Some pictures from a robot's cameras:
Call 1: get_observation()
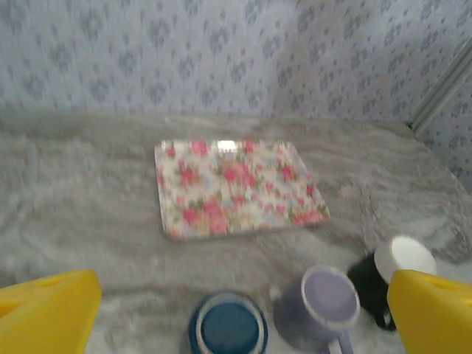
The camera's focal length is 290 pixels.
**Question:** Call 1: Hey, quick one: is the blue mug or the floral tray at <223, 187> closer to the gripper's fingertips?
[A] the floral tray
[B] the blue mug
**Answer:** [B]

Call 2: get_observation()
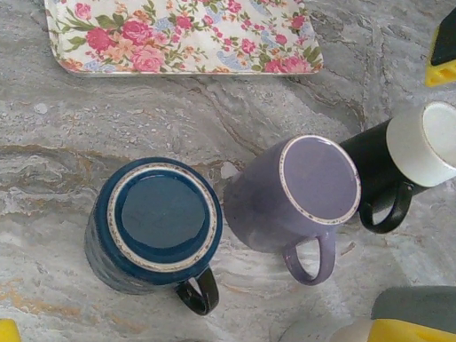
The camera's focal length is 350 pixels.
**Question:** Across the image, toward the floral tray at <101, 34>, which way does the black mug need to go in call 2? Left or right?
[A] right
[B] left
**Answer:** [B]

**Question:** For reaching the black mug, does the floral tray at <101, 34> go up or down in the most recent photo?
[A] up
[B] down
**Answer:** [B]

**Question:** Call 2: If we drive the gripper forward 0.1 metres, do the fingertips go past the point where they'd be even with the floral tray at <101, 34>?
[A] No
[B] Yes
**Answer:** [A]

